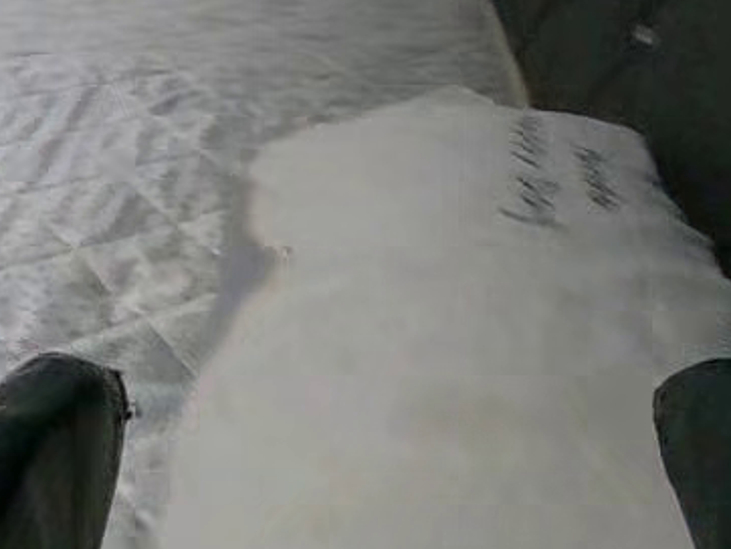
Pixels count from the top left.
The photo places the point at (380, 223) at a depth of 45.4 centimeters.
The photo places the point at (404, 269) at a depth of 41.4 centimeters.
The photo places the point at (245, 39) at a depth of 108.8 centimeters.
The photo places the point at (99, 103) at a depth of 88.7 centimeters.
